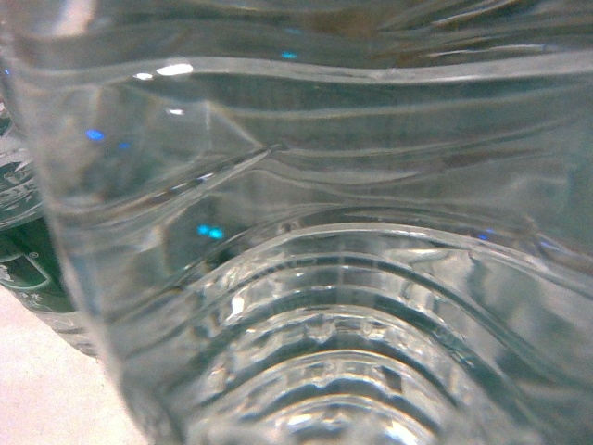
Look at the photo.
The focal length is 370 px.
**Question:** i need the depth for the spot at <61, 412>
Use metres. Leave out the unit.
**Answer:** 0.195

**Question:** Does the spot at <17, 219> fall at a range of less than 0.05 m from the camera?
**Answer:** No.

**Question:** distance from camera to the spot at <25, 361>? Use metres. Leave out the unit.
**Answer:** 0.216

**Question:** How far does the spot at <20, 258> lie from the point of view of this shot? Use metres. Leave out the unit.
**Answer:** 0.132

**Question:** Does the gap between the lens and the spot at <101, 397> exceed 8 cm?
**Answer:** Yes.

